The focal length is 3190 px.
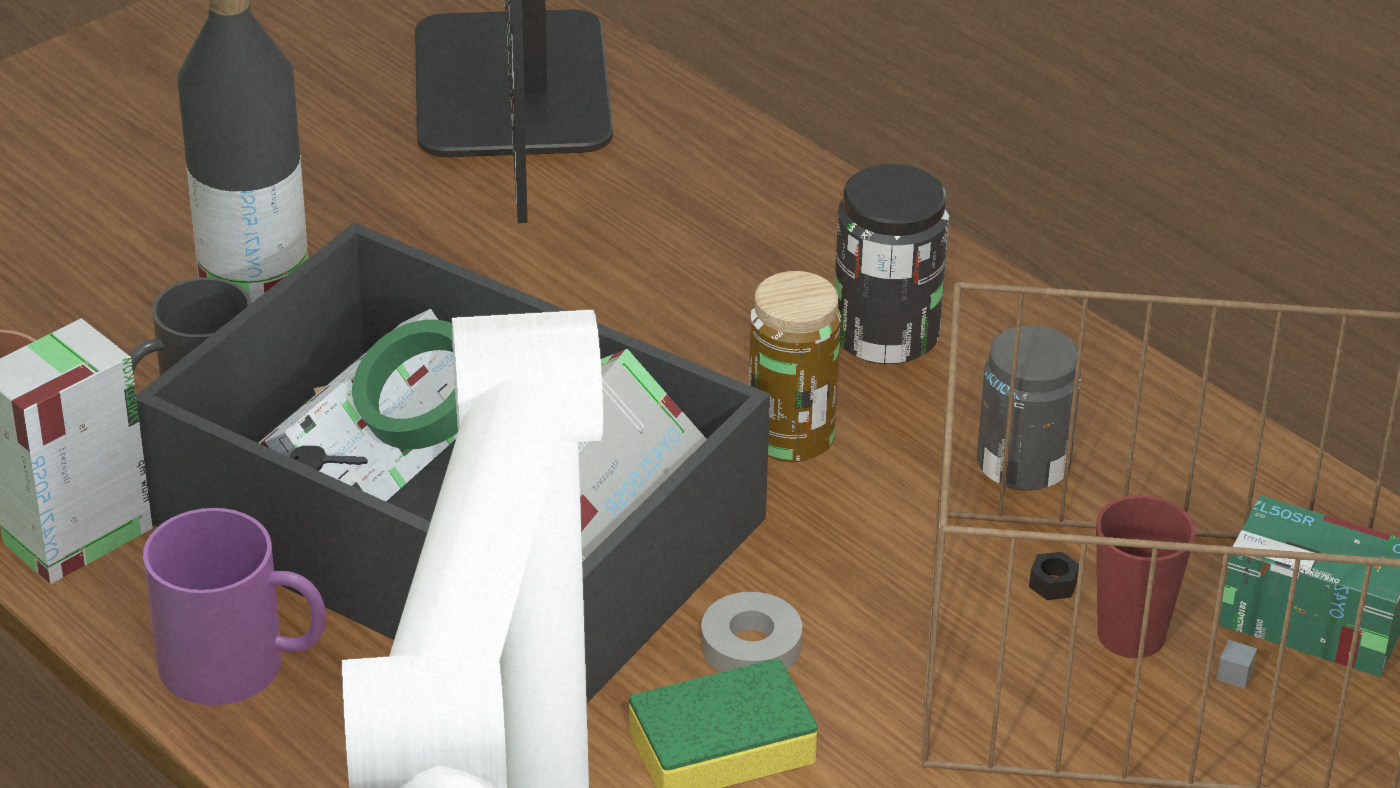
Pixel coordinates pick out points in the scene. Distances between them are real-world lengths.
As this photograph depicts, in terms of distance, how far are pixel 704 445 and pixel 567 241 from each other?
17.27 inches

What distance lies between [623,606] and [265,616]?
248 mm

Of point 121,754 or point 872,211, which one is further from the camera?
point 121,754

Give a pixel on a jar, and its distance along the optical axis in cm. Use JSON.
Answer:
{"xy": [891, 263], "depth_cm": 246.5}

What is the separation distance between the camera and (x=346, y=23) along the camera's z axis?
2.914 meters

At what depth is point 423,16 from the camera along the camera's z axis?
9.597 ft

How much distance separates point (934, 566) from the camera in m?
2.341

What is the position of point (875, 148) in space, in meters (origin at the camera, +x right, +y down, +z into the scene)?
(0.223, -0.312, 4.052)

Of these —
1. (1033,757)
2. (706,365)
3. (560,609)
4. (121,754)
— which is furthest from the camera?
(121,754)

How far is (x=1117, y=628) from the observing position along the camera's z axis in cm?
226.0

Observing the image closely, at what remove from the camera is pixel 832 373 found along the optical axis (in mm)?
2397

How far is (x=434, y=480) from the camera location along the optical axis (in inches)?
94.98

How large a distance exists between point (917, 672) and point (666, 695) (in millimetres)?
192

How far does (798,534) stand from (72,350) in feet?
1.797

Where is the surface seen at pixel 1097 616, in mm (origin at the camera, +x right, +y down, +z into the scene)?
(285, 159, 2283)

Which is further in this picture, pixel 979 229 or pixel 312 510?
pixel 979 229

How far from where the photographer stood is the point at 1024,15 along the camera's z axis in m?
4.303

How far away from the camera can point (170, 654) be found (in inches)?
86.95
